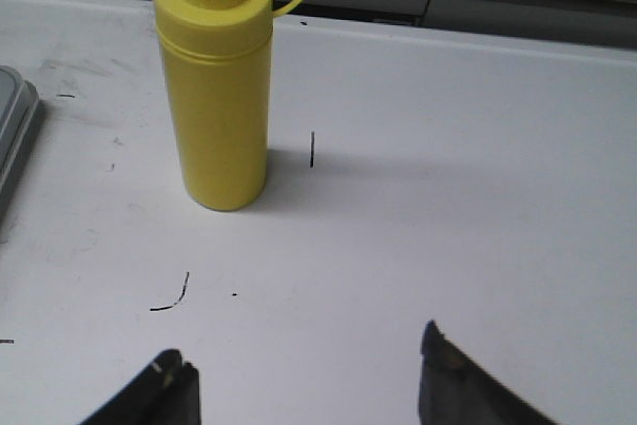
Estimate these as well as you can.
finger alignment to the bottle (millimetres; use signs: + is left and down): [+44, -73]
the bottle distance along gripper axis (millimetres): 180
